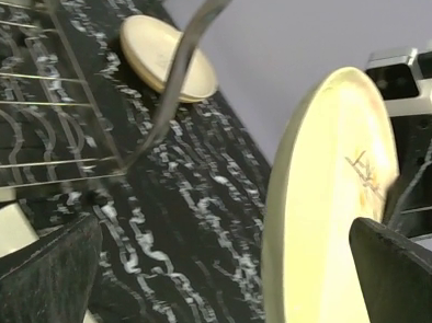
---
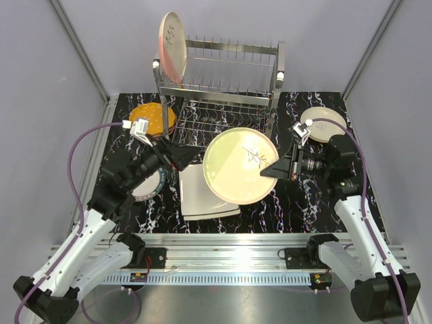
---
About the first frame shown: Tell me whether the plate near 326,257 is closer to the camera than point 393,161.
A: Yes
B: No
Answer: A
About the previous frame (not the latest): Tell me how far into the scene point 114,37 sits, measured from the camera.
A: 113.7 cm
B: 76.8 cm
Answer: B
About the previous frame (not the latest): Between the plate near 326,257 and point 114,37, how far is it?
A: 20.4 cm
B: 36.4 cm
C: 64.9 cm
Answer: C
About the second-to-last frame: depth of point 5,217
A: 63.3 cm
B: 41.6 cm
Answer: B
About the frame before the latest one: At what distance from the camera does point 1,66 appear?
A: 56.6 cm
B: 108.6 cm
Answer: A
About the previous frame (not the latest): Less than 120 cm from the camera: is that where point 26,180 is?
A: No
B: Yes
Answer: B
